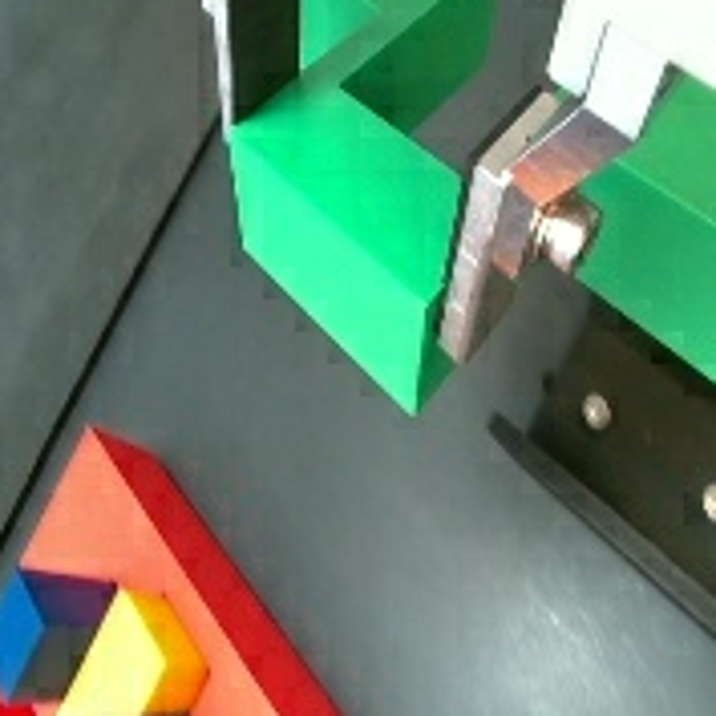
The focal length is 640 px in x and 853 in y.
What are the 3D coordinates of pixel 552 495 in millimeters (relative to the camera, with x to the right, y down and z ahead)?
(84, 45, 284)

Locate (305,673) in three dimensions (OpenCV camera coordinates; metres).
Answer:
(-0.026, 0.114, 0.307)

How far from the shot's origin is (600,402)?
27.0 centimetres

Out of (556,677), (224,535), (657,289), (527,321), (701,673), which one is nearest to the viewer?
(657,289)

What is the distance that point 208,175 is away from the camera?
17.03 inches

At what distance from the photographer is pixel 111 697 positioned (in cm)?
26.2

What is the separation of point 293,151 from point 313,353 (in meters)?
0.201

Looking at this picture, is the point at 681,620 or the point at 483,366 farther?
the point at 483,366

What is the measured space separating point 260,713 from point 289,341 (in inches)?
6.23

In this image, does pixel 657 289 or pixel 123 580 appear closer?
pixel 657 289

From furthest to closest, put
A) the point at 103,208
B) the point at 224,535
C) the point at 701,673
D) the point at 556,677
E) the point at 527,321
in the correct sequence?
the point at 103,208, the point at 224,535, the point at 527,321, the point at 556,677, the point at 701,673

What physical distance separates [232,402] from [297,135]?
0.229 meters

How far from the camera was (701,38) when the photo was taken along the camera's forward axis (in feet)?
0.213

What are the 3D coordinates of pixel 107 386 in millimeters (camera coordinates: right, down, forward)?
(-174, 15, 429)

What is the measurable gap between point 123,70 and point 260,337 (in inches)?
6.80

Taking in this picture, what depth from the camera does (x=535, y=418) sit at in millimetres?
290

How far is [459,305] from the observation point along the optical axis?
0.433 ft

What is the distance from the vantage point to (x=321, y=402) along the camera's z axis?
348mm

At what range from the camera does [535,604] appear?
276 millimetres

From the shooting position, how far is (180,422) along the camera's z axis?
0.391 meters

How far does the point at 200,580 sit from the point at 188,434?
9.9 cm

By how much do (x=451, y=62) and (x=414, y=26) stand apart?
27 mm
